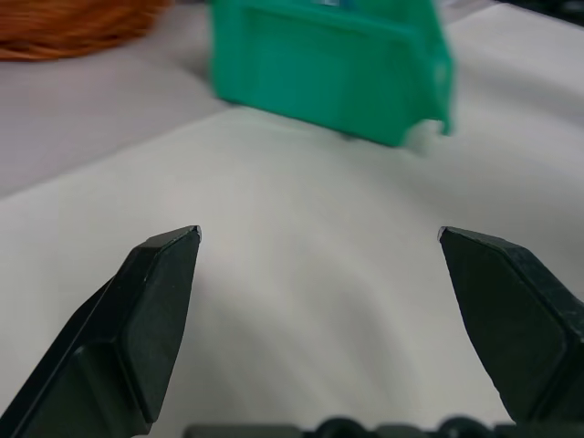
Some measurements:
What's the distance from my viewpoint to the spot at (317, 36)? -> 20.3 cm.
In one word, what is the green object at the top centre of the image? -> Bin
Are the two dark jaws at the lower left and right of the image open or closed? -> The two jaws are open.
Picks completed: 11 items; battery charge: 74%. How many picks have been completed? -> The number of picks completed is 11 items.
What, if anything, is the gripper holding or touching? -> The gripper does not appear to be holding anything.
